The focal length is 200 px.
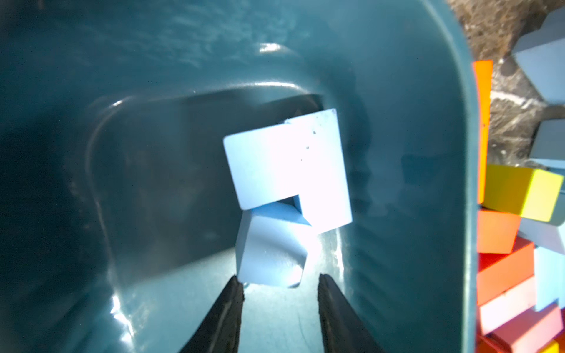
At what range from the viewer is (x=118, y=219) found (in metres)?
0.100

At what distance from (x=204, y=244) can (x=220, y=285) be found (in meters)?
0.026

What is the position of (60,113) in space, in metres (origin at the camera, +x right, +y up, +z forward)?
(-0.090, 0.022, 0.082)

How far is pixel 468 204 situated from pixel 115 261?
0.502 ft

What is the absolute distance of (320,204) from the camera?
10.1 cm

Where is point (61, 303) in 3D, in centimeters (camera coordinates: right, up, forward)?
(-9.9, -5.7, 9.1)

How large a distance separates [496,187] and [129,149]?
233 millimetres

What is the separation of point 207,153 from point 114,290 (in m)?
0.082

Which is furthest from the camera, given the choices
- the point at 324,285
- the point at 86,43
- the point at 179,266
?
the point at 179,266

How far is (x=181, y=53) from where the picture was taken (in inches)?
2.93

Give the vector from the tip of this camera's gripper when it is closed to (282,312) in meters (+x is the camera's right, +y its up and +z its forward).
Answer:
(0.003, -0.034, 0.032)

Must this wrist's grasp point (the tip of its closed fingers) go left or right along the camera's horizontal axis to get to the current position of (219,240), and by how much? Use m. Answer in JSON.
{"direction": "left", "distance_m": 0.033}

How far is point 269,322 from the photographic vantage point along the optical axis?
12.6 centimetres

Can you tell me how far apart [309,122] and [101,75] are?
8.6 cm

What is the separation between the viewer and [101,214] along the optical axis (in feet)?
0.323

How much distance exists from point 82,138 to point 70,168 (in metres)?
0.014

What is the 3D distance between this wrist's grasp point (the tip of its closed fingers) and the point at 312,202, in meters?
0.040

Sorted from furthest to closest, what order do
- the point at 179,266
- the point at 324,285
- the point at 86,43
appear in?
the point at 179,266 > the point at 324,285 > the point at 86,43

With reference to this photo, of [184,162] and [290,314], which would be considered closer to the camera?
[184,162]

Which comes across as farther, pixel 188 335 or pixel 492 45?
pixel 492 45

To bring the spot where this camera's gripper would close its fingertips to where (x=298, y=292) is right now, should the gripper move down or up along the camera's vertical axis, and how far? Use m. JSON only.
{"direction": "down", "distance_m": 0.023}

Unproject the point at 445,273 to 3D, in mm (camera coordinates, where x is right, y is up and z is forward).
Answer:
(63, -36, 74)

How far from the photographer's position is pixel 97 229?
0.098 m

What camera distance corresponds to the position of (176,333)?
11.4cm

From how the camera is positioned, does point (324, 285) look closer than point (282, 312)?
Yes

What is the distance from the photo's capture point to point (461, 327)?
72mm

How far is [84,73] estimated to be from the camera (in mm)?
72
